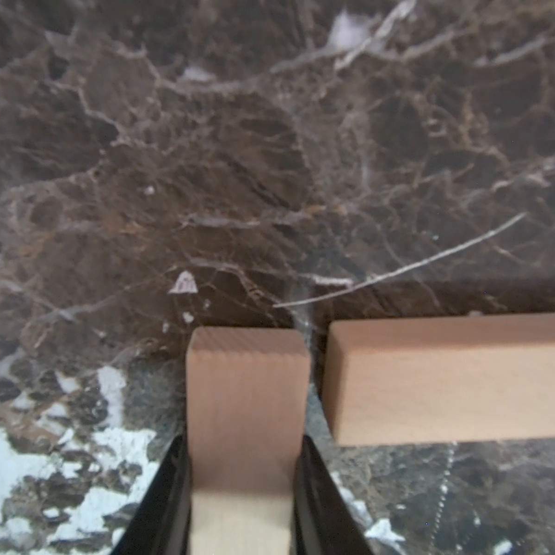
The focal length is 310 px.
| side shift to align with the block near column 509, row 376 (inches; use signs: + is left) | -3 |
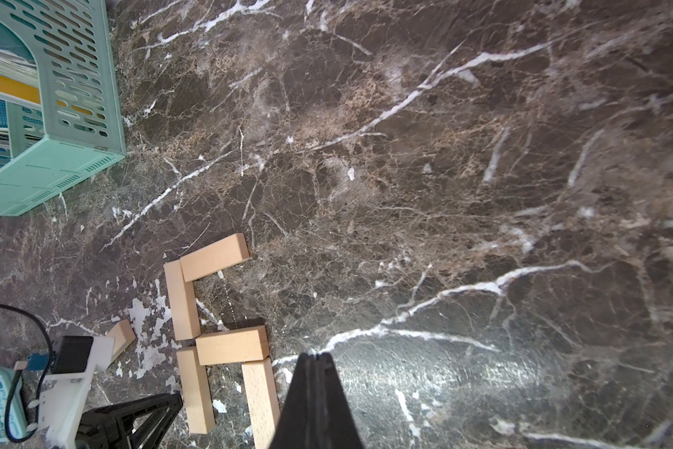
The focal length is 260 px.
| side shift to align with the green file organizer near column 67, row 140 (inches; use signs: + is left) | 12 |
